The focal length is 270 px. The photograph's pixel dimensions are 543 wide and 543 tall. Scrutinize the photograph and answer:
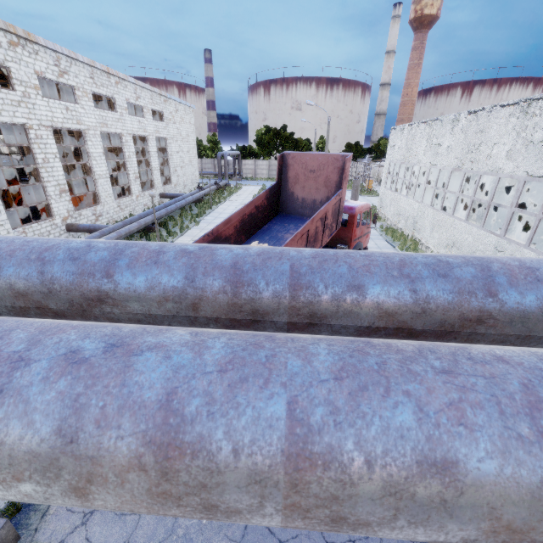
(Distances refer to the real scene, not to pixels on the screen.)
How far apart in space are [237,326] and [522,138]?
14580mm

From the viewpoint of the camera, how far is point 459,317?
1522 millimetres

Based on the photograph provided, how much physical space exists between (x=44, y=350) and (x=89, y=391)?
0.78ft

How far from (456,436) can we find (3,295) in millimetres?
2364

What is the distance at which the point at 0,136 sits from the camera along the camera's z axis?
39.8m

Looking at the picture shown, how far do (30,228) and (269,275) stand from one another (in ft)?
63.4

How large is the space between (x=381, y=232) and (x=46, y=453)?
76.5 feet

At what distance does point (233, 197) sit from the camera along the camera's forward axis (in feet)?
118

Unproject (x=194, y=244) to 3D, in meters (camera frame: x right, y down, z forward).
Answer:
(-0.51, -0.18, 1.81)

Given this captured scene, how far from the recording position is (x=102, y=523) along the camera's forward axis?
4711 millimetres

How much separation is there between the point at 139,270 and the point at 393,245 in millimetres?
19361

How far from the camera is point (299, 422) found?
0.72 metres

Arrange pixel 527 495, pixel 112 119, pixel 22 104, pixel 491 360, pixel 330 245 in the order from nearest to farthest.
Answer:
pixel 527 495
pixel 491 360
pixel 330 245
pixel 22 104
pixel 112 119

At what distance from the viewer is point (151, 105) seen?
90.3 feet

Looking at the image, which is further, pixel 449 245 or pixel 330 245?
pixel 449 245

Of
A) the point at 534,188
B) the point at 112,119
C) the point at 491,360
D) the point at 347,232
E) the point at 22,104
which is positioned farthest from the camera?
the point at 112,119

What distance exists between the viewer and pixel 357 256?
1.67m

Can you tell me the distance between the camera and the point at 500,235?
11.6 m

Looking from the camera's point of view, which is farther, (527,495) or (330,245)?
(330,245)

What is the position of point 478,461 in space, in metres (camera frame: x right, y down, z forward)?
(0.52, 0.47, 0.67)

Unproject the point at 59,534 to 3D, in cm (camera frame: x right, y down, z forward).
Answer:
(-357, 442, 457)

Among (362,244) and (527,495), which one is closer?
(527,495)

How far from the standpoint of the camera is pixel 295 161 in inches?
440
